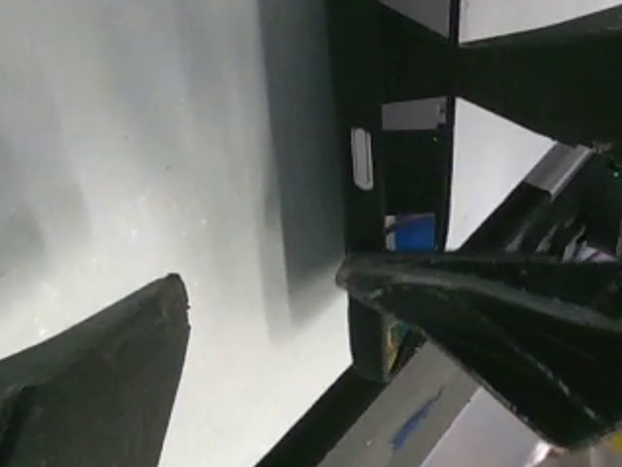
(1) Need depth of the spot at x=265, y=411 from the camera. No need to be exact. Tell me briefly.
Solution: 11in from the camera.
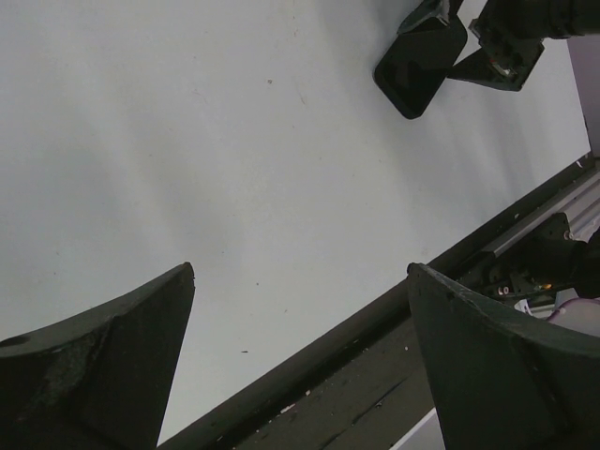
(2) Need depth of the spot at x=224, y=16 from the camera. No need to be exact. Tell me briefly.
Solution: 13in from the camera.
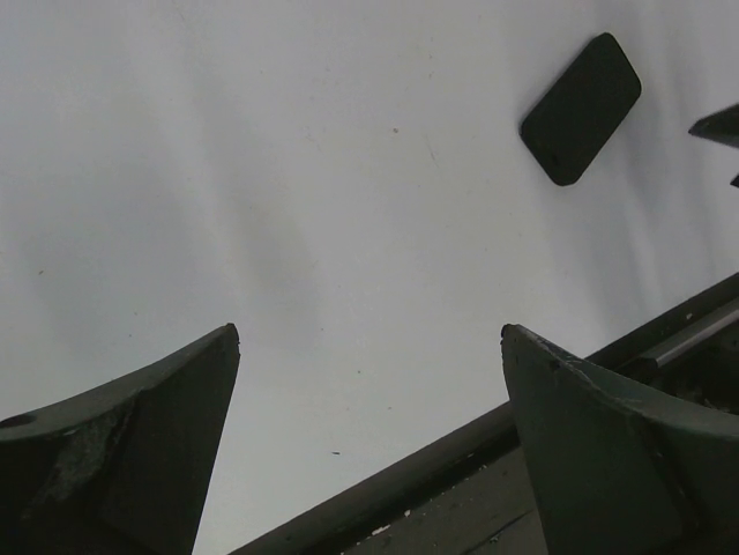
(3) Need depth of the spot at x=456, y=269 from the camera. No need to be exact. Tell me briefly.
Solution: 15in from the camera.
